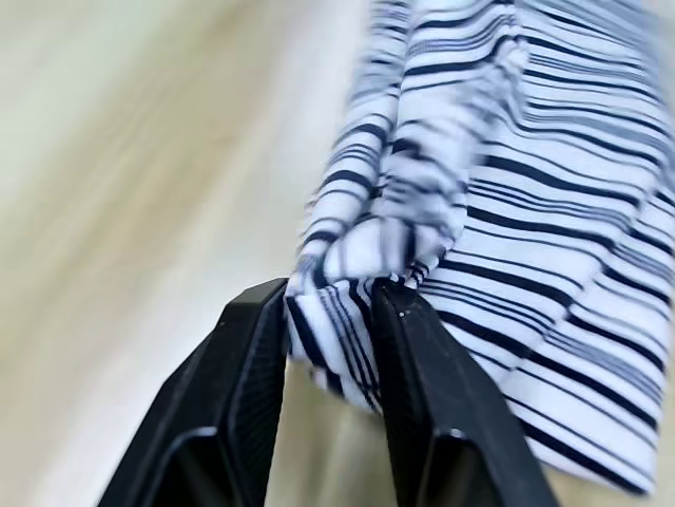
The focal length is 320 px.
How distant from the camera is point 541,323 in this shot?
109 millimetres

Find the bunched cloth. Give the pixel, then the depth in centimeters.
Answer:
[348, 318], 8.7 centimeters

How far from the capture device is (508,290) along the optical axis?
11.0 cm

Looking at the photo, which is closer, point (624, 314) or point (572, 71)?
point (624, 314)

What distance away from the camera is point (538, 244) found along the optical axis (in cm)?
11.9

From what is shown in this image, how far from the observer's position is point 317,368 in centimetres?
8.9

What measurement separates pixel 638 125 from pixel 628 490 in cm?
15.5

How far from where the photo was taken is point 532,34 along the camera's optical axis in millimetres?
168

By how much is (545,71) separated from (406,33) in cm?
7.3

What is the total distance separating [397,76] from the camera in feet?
0.492

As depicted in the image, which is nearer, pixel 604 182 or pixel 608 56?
pixel 604 182

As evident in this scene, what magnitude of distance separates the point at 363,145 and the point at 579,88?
11.9 centimetres

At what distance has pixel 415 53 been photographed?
5.93 inches

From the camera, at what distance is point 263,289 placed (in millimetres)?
79

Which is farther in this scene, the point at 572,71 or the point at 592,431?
the point at 572,71

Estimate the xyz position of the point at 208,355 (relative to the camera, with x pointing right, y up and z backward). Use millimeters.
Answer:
(-26, -16, -62)

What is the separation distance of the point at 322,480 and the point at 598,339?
10.3cm

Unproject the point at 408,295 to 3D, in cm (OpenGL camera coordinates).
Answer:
(1.6, -0.6, -7.6)
